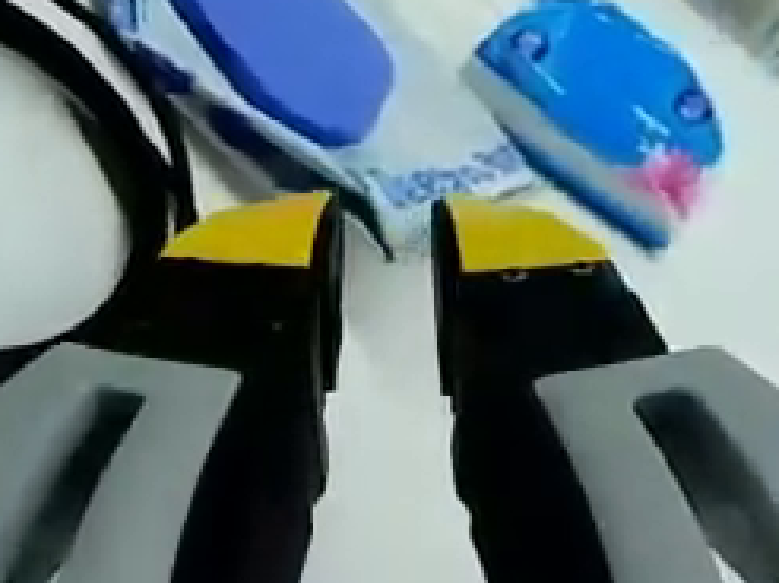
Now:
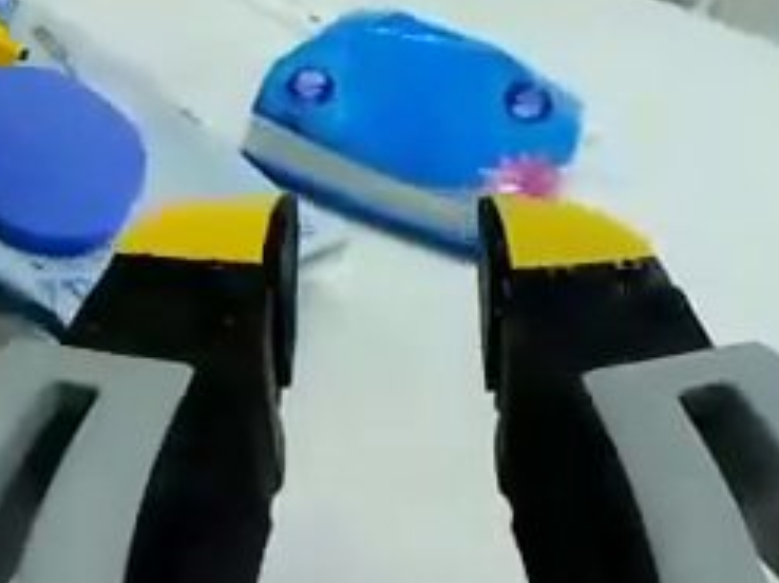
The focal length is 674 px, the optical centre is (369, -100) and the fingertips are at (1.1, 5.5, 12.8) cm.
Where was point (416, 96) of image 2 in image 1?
[610, 77]
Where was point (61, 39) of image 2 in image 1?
out of view
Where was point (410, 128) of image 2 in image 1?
[601, 104]
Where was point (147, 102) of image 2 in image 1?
[387, 21]
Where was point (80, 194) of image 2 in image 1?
[337, 90]
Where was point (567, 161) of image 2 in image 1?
[711, 163]
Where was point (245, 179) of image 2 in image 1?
[472, 113]
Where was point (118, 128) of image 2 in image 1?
[367, 37]
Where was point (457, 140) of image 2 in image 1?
[633, 125]
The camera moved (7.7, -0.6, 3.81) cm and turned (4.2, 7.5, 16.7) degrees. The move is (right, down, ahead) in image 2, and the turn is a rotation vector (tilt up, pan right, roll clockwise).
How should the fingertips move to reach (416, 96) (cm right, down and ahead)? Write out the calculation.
Match in image 1: (610, 77)
Lens distortion: too large to triangulate
Depth ≈ 26.6 cm
Right of the camera ≈ 1.9 cm
Down from the camera ≈ 8.0 cm
Offset = (right, down, depth) - fingertips = (1.9, 8.0, 26.6) - (1.1, 5.5, 12.8) = (0.8, 2.5, 13.8) cm
Between the fingers? no
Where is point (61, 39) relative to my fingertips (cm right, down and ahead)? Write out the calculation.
Match in image 1: out of view, so can't triangulate
Depth ≈ 27.4 cm
Right of the camera ≈ -13.8 cm
Down from the camera ≈ 6.2 cm
Offset = (right, down, depth) - fingertips = (-13.8, 6.2, 27.4) - (1.1, 5.5, 12.8) = (-14.9, 0.7, 14.6) cm
Between the fingers? no
